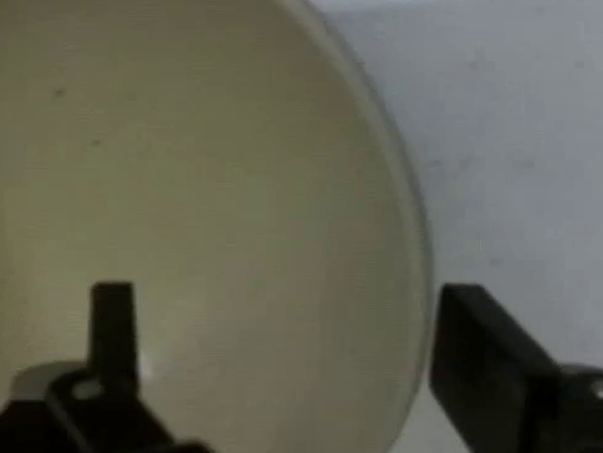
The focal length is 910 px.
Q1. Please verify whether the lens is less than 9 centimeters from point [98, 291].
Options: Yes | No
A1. No

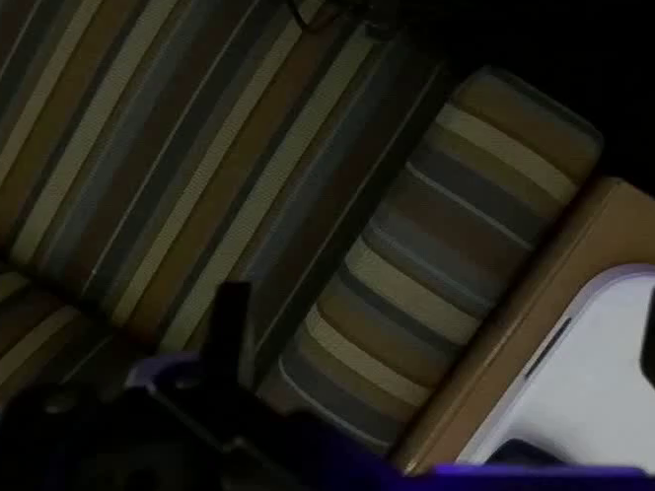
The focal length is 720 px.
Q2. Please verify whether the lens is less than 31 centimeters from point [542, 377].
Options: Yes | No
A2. No

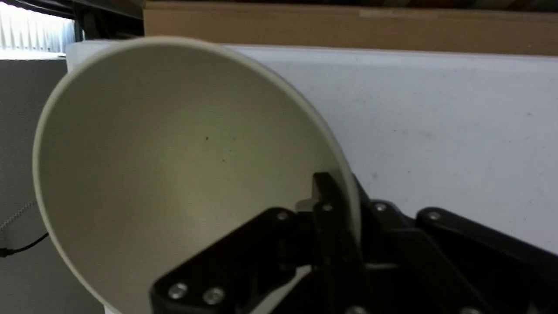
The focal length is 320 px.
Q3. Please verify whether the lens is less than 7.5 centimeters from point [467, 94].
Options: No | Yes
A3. No

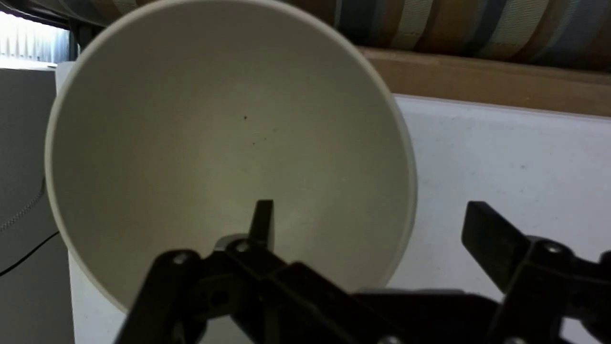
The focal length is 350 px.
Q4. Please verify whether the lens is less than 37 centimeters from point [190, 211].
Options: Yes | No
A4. Yes

